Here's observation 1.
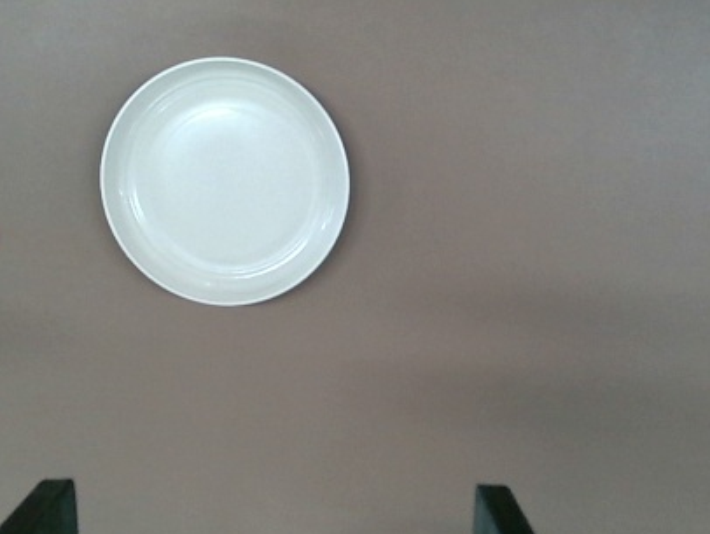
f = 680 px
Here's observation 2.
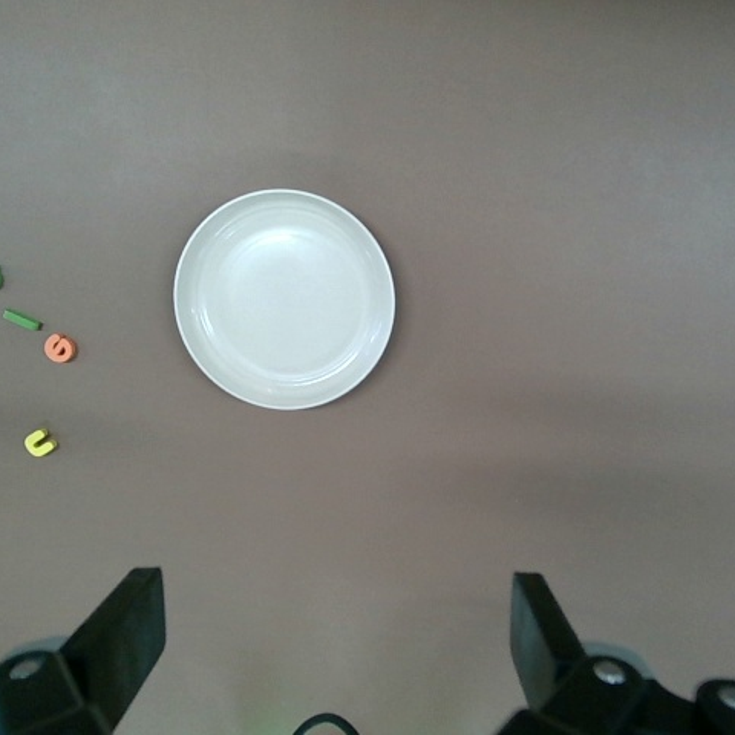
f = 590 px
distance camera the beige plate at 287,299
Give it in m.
~0.552 m.

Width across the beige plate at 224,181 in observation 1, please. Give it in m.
~0.203 m.

